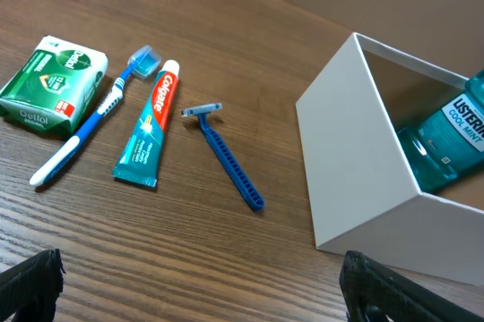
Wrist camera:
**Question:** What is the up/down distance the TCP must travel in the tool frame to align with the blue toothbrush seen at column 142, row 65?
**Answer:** Just 30 millimeters up.

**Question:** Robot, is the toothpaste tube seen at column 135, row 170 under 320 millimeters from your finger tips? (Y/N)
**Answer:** Y

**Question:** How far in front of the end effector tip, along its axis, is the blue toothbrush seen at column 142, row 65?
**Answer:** Approx. 235 millimeters.

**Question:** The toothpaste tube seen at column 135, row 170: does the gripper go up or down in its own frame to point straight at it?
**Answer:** Move down.

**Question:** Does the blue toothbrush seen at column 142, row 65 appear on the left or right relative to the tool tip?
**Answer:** Looks like left.

